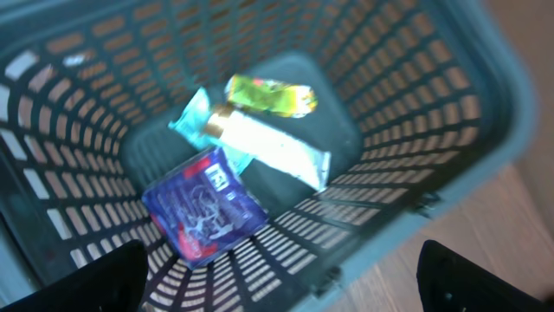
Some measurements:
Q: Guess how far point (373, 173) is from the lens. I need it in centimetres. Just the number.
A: 36.0
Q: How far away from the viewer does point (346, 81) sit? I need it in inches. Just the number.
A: 17.4
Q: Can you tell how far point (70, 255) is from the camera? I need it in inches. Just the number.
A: 8.5
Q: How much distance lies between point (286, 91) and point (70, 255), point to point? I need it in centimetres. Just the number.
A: 32.5
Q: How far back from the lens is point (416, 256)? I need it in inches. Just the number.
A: 3.5
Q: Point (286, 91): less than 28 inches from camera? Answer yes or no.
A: Yes.
